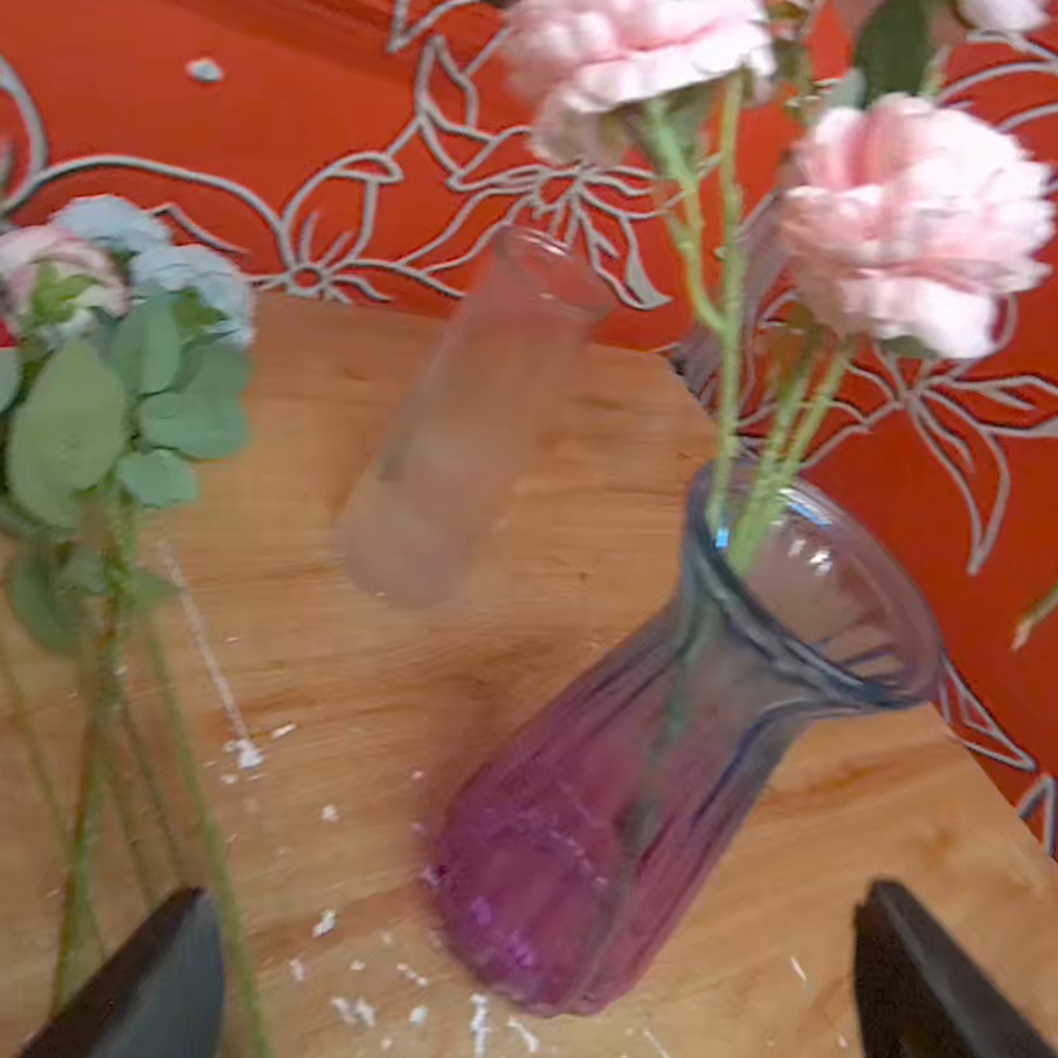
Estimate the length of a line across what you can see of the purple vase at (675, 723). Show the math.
Real size ~ 23.4 cm
Edge pixels: (452, 947), (867, 532)
Apparent size = sqrt((867 - 452)**2 + (947 - 532)**2) = 587 px
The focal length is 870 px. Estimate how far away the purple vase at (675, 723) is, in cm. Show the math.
Depth = focal length * real size / apparent size = 870 * 23.4 / 587 = 34.7 cm
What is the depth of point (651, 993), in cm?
40.1
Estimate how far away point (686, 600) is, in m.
0.29
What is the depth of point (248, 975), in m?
0.33
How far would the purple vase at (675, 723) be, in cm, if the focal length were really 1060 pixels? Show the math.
Depth = focal length * real size / apparent size = 1060 * 23.4 / 587 = 42.3 cm
